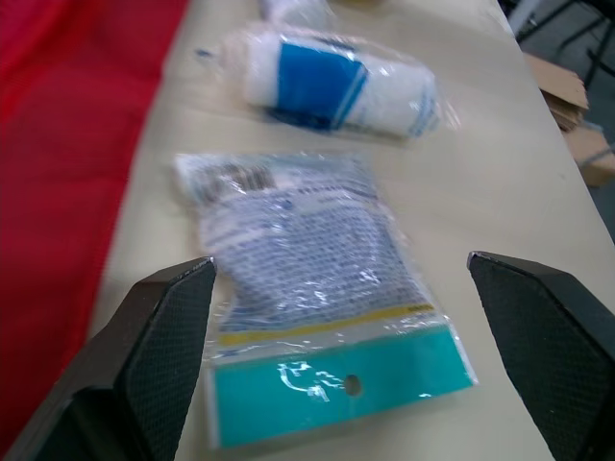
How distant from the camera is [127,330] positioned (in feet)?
0.206

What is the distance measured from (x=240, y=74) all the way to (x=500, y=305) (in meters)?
0.126

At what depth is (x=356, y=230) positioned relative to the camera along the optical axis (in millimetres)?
126

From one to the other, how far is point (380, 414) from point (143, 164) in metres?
0.102

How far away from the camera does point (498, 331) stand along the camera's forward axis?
89 mm

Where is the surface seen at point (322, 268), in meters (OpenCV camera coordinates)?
(0.004, 0.011, 0.114)

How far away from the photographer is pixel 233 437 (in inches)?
3.47

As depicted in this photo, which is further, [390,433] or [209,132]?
[209,132]

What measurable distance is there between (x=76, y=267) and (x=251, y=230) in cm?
4.7

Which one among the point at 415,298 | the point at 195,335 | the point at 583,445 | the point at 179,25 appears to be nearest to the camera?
the point at 583,445

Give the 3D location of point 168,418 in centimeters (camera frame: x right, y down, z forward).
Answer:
(-2.6, 3.5, 7.0)

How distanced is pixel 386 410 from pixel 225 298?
0.178 ft

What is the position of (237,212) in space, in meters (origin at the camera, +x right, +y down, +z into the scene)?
(-0.022, -0.006, 0.116)

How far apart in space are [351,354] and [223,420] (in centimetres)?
3.8

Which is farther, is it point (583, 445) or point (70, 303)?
point (70, 303)

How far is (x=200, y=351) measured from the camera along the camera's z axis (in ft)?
0.298

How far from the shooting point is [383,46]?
0.665ft

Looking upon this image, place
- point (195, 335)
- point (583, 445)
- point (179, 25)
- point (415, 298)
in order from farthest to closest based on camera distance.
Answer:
1. point (179, 25)
2. point (415, 298)
3. point (195, 335)
4. point (583, 445)

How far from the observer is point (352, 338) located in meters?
0.108

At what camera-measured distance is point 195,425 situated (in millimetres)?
87

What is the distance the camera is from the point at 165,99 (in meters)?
0.136

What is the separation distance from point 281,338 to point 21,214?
2.95 inches

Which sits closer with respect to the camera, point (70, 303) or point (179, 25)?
point (70, 303)
